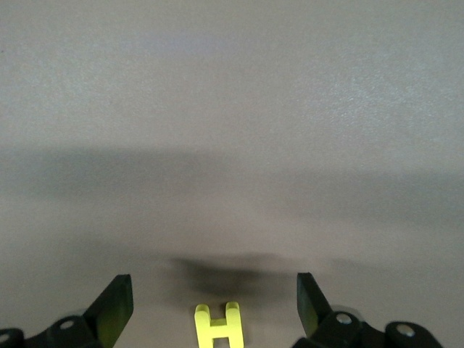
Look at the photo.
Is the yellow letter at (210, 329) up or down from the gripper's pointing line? Down.
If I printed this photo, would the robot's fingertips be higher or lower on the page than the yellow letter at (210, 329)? Higher.
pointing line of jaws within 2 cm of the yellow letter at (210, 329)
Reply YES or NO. NO.
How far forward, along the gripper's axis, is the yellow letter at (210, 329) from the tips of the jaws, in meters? 0.012 m.
